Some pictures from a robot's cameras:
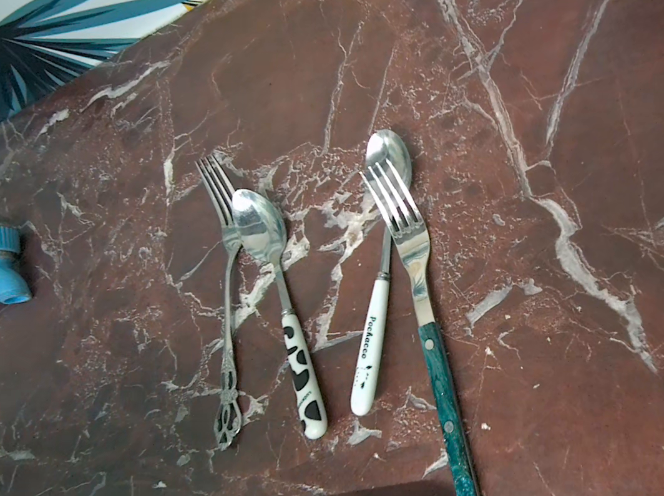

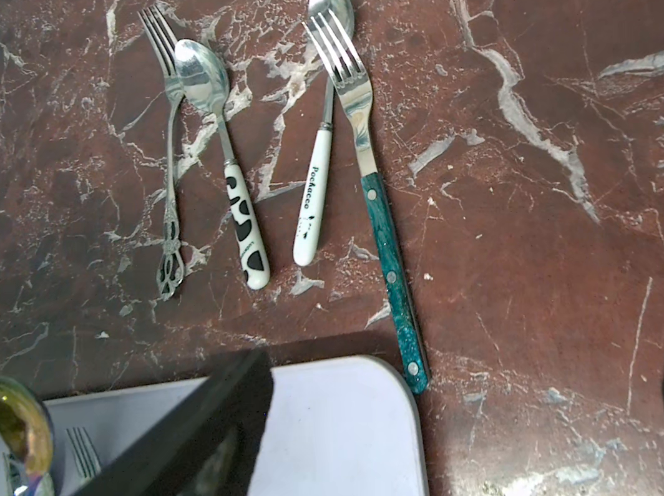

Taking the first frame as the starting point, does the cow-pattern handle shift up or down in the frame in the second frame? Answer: up
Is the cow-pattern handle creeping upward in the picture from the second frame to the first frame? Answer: no
